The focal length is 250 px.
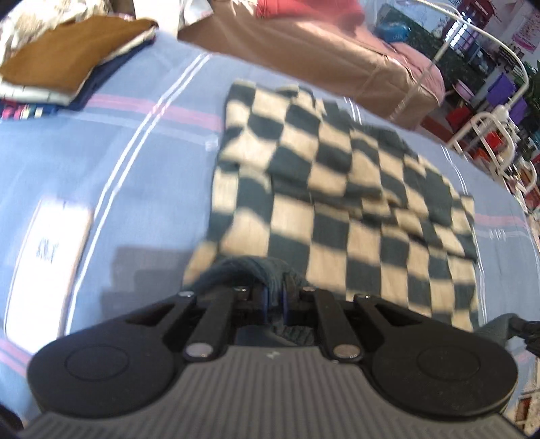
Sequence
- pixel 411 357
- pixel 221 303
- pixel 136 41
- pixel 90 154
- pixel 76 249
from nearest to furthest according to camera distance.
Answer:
pixel 411 357 → pixel 221 303 → pixel 76 249 → pixel 90 154 → pixel 136 41

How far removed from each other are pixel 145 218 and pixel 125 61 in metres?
0.34

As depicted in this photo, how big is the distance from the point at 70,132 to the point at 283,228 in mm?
319

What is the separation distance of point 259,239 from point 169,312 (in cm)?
18.3

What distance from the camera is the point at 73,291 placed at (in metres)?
0.18

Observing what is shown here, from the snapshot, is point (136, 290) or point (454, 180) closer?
point (136, 290)

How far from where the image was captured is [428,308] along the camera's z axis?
29.2 cm

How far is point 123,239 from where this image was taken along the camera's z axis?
220mm

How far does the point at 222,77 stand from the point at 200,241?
31.0 centimetres

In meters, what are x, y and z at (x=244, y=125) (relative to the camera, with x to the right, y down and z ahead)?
(-0.040, -0.123, 0.315)

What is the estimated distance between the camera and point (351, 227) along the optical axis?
315mm

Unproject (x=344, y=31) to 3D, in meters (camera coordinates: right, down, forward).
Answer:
(0.342, -0.920, 0.959)

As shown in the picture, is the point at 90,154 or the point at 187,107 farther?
the point at 187,107

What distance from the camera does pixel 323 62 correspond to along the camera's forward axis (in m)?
1.03

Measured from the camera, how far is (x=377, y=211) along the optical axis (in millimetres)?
330

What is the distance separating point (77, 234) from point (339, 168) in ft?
1.09

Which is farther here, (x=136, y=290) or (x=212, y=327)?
(x=136, y=290)

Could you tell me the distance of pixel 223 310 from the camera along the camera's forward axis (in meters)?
0.08

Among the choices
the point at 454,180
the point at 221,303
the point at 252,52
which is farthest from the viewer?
the point at 252,52

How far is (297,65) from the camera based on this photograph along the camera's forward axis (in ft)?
3.51

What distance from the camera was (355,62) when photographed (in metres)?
1.01

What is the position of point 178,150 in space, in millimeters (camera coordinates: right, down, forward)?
(-119, -86, 291)

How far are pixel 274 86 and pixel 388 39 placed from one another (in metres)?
1.48
